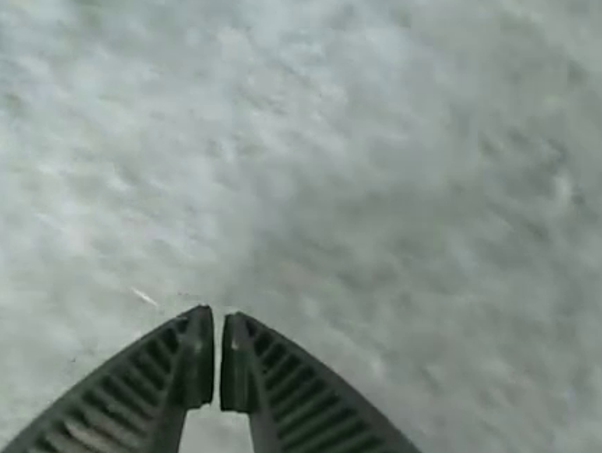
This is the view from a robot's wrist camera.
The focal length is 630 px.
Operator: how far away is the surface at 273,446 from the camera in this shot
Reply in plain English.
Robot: Depth: 3.7 inches.
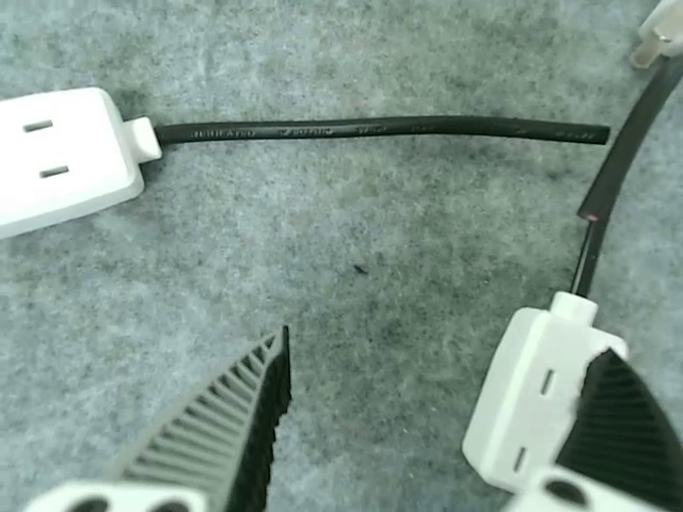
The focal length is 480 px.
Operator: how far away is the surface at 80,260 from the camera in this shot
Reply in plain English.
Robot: Depth: 5.5 inches.
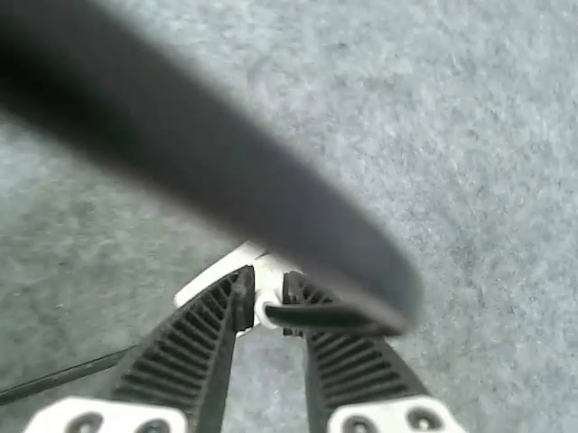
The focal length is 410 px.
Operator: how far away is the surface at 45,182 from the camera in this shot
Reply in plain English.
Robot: Depth: 6.9 inches.
